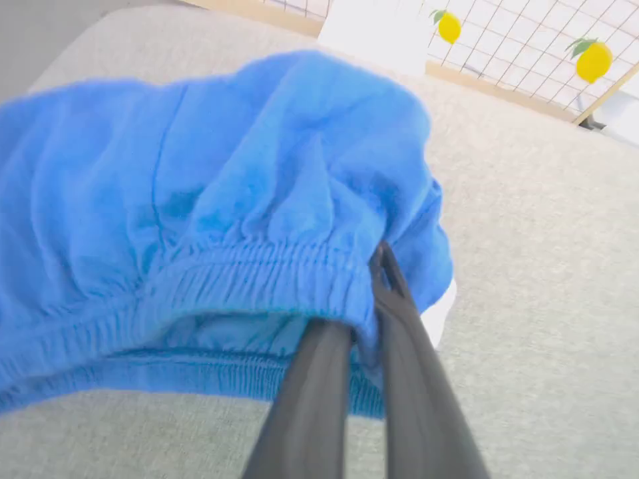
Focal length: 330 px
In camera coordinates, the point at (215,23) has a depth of 11.5 inches.
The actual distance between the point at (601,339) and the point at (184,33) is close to 15.7 inches.
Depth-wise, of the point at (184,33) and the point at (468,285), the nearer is the point at (468,285).
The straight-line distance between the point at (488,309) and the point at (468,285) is 0.7 inches.
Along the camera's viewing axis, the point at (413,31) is 26.2 inches out.
